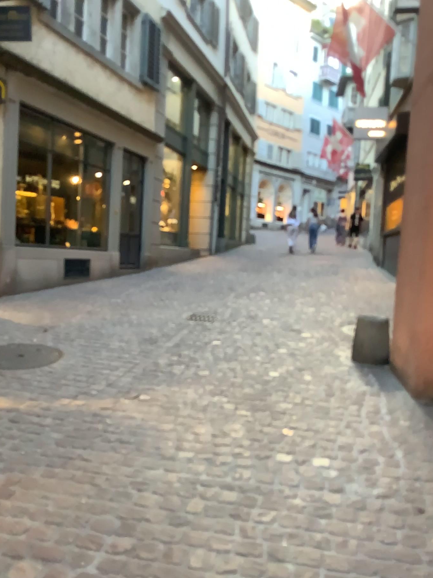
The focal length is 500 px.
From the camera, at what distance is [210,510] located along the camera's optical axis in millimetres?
2169

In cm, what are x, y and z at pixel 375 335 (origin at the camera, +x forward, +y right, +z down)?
(434, 137, 40)

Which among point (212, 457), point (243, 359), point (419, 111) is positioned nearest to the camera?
point (212, 457)

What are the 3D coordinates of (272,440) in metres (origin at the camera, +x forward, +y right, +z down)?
(2.84, 0.31, 0.85)

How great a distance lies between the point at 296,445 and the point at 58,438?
4.36 ft

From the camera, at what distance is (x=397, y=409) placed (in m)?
3.32

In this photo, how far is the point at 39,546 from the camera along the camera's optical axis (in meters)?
1.93

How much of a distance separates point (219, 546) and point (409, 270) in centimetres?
273

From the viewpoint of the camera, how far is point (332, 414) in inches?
126

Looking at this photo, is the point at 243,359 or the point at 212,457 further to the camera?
the point at 243,359

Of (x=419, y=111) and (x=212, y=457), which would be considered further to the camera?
(x=419, y=111)

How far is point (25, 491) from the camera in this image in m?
2.30

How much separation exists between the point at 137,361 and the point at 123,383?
53cm

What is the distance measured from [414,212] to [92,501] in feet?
10.00

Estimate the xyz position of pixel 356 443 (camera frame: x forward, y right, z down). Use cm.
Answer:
(282, 78, 86)

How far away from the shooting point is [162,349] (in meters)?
4.63

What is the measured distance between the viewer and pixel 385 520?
2.12 m

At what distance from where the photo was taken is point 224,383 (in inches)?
149

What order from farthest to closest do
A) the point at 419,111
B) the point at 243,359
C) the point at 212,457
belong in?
the point at 243,359 > the point at 419,111 > the point at 212,457

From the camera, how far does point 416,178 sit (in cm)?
384

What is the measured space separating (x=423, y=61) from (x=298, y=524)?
339 centimetres

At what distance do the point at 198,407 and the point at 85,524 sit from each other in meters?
1.34
